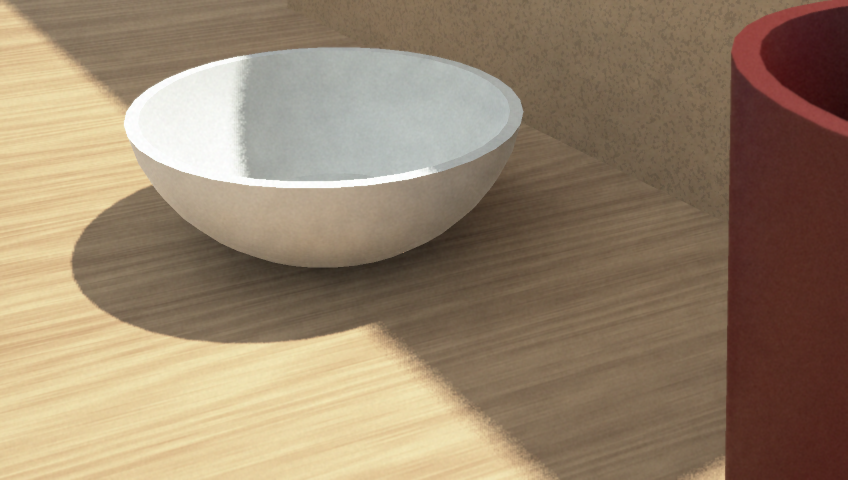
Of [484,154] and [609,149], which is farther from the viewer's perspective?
[609,149]

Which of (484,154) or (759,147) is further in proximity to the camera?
(484,154)

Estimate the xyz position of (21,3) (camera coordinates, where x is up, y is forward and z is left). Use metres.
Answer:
(0.101, 0.430, 0.171)

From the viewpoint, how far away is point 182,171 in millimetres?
199

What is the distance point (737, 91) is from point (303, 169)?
0.170 meters

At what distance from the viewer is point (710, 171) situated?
0.818 feet

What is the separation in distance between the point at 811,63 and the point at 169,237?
0.159 metres

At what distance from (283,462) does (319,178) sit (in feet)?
0.350

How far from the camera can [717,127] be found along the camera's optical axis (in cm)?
24.4

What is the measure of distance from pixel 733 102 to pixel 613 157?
168mm

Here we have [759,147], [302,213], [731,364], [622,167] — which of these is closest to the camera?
[759,147]

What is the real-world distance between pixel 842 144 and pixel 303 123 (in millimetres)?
193

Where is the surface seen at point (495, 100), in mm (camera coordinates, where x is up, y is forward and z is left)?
(34, 244, -17)

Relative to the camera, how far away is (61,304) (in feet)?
0.704

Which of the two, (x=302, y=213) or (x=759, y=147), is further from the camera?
(x=302, y=213)

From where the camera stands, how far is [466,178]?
20.6cm

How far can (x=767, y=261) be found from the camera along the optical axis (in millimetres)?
106

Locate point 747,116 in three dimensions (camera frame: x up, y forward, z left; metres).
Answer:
(0.013, 0.105, -0.034)

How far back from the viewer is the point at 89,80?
342mm

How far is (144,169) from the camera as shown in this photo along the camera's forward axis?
0.214m

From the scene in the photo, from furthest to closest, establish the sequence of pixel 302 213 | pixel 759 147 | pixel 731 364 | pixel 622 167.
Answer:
pixel 622 167 → pixel 302 213 → pixel 731 364 → pixel 759 147

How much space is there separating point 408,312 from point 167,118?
80 millimetres

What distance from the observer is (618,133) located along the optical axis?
274mm
